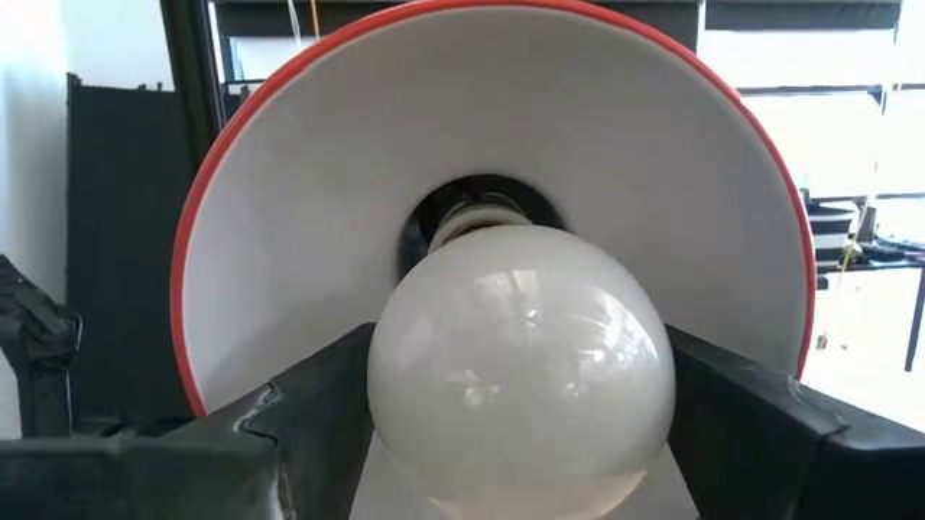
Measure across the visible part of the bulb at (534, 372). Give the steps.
Actual span ≈ 5.3 cm
Edge pixels: (369, 372), (672, 372)
Apparent span = 672 - 369 = 303 px
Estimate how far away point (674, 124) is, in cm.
9.4
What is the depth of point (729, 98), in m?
0.09
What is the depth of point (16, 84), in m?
2.12
